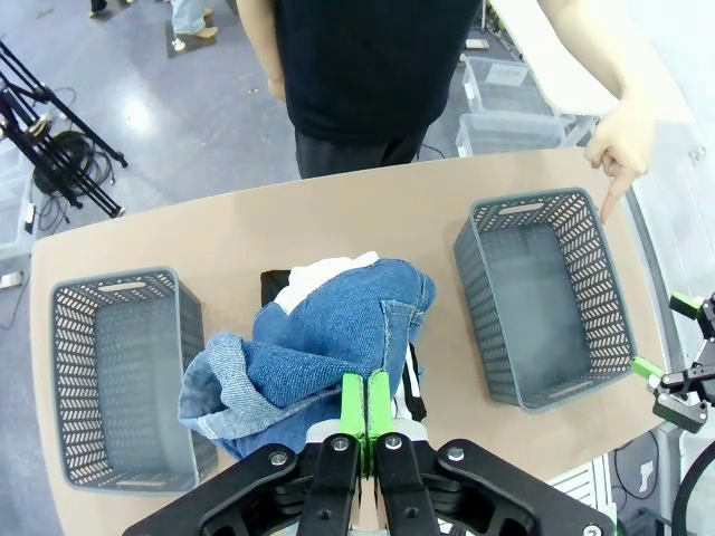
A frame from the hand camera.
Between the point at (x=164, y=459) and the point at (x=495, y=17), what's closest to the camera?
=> the point at (x=164, y=459)
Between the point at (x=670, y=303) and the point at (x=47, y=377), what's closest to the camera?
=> the point at (x=670, y=303)
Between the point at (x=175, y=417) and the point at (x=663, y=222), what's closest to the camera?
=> the point at (x=175, y=417)
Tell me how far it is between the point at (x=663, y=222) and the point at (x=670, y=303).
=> about 164.6 cm
